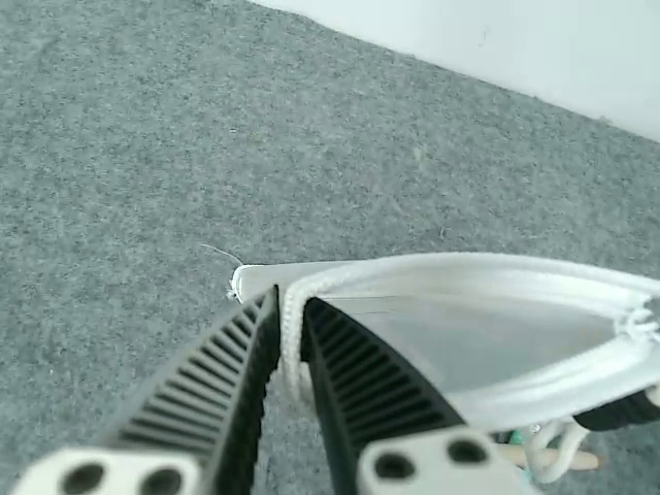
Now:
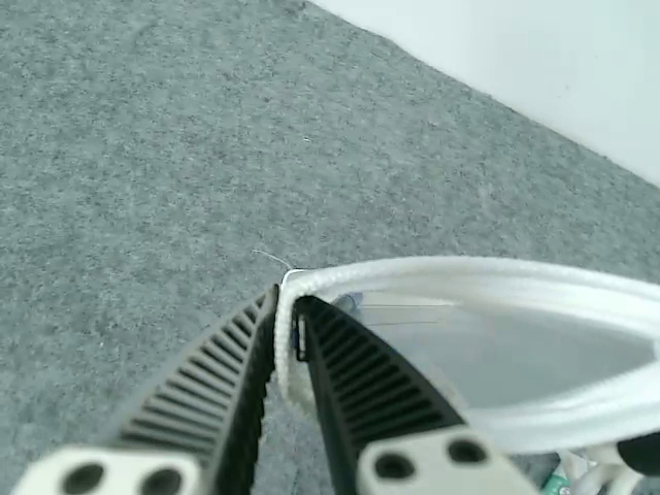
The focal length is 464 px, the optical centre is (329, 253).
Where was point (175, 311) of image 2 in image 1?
[123, 325]
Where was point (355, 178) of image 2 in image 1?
[288, 161]
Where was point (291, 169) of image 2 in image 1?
[221, 163]
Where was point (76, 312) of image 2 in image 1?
[21, 344]
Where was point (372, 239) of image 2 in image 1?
[314, 219]
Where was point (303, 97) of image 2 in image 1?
[224, 88]
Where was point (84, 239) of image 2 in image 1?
[17, 270]
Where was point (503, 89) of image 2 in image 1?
[425, 47]
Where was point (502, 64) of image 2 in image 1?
[419, 22]
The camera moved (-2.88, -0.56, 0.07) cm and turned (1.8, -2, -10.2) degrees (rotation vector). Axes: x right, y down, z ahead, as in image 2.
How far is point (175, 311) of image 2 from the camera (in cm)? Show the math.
Same point in image 1: (123, 325)
Lens distortion: small
Without the rotation = (123, 325) rotated by (-1.8, 2, 10.2) degrees = (131, 303)
Disparity in x = 131 - 175 = -44 px
Pixels from centre = 131 - 329 = -198 px
Depth = (focal length · move right - pixels from centre · move ahead) / disparity = (464 · (-2.88) - (-198) · 0.07) / (-44) = (-1336.32 - (-13.86)) / (-44) = -1322.46 / (-44) = 30.1 cm
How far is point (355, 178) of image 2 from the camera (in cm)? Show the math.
Same point in image 1: (288, 161)
Lens distortion: small
Without the rotation = (288, 161) rotated by (-1.8, 2, 10.2) degrees = (320, 172)
Disparity in x = 320 - 355 = -35 px
Pixels from centre = 320 - 329 = -9 px
Depth = (focal length · move right - pixels from centre · move ahead) / disparity = (464 · (-2.88) - (-9) · 0.07) / (-35) = (-1336.32 - (-0.63)) / (-35) = -1335.69 / (-35) = 38.2 cm
